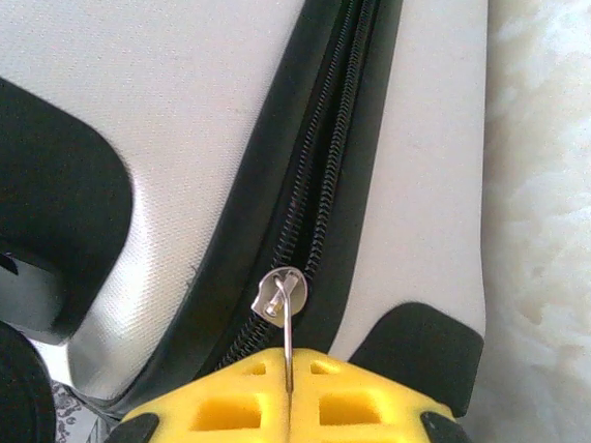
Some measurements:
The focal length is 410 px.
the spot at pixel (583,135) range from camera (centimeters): 18.6
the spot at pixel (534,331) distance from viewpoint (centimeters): 17.0
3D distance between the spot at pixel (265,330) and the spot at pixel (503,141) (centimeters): 18.1
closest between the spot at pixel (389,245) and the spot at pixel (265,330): spot at pixel (265,330)
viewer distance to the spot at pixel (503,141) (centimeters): 22.2
